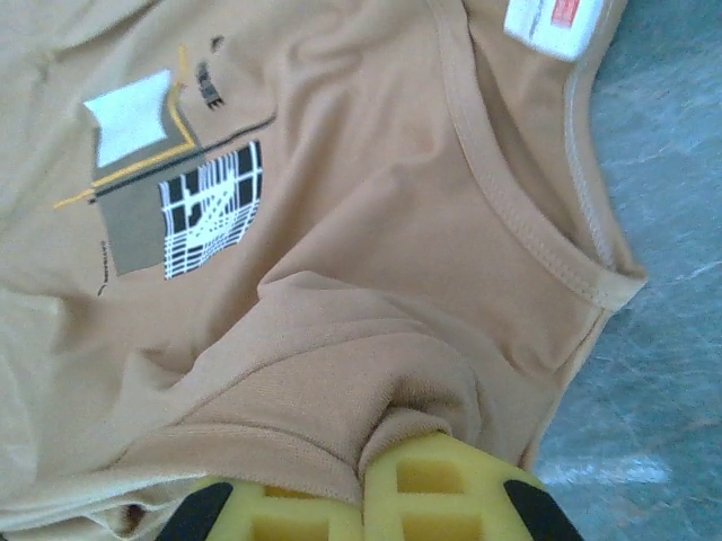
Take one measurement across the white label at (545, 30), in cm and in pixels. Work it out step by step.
Actual size ≈ 3.1 cm
Endpoints: (504, 30), (593, 30)
Apparent size = 593 − 504 = 89 px
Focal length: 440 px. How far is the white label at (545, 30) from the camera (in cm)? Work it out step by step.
Depth = focal length × actual size / apparent size = 440 × 3.1 / 89 = 15.3 cm
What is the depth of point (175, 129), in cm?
23.5
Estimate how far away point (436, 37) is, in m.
0.18
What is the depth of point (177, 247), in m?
0.24
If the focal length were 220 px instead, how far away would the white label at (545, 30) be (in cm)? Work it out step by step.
Depth = focal length × actual size / apparent size = 220 × 3.1 / 89 = 7.7 cm
